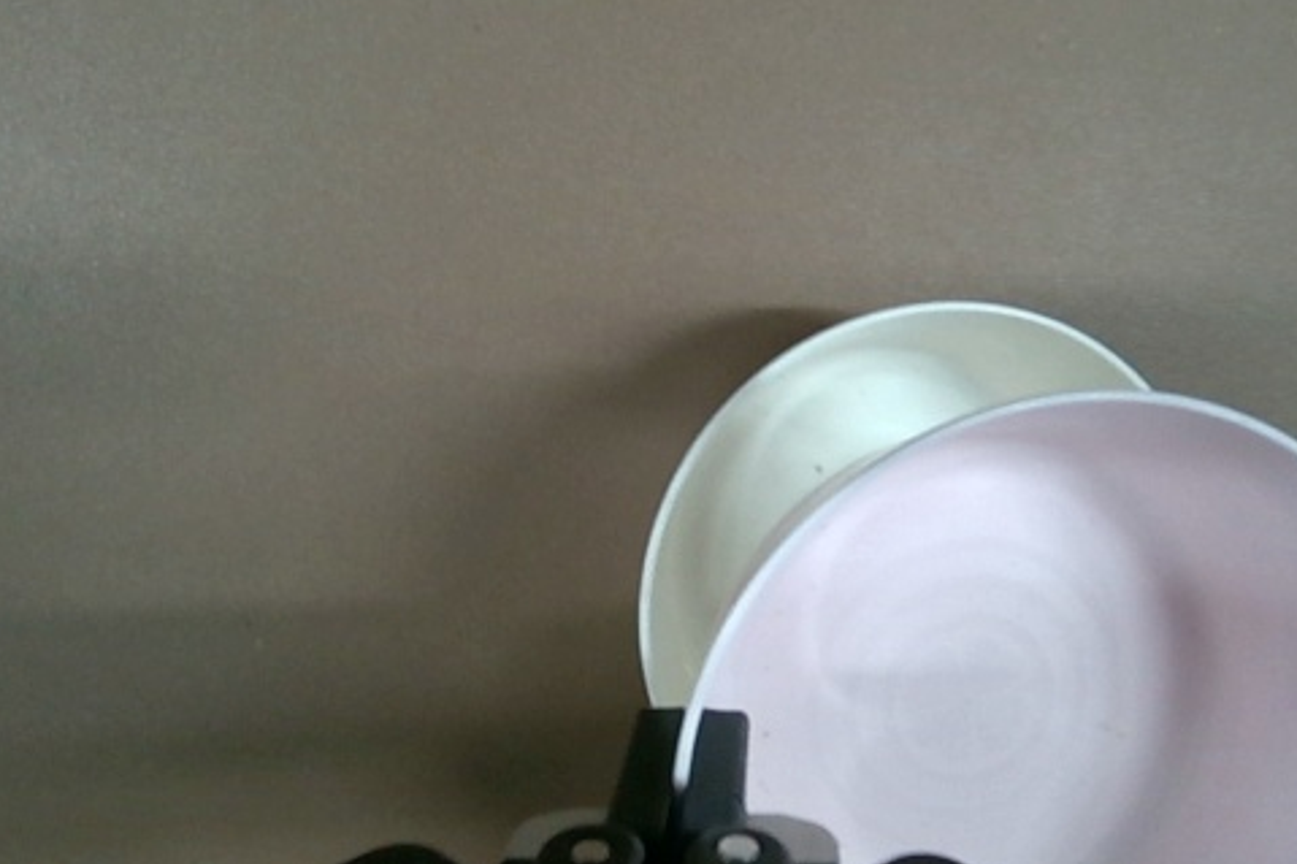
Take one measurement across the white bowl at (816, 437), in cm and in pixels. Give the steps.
Real size ≈ 10.0 cm
Opposite edges: (640, 592), (1046, 317)
Apparent size = √((1046 − 640)² + (592 − 317)²) = 490 px
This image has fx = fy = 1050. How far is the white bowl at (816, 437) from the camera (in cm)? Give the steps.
Depth = focal length × real size / apparent size = 1050 × 10.0 / 490 = 21.4 cm
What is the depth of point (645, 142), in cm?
22.2
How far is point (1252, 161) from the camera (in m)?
0.252
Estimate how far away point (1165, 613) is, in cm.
18.5
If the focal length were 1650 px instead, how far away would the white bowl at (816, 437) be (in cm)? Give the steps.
Depth = focal length × real size / apparent size = 1650 × 10.0 / 490 = 33.7 cm
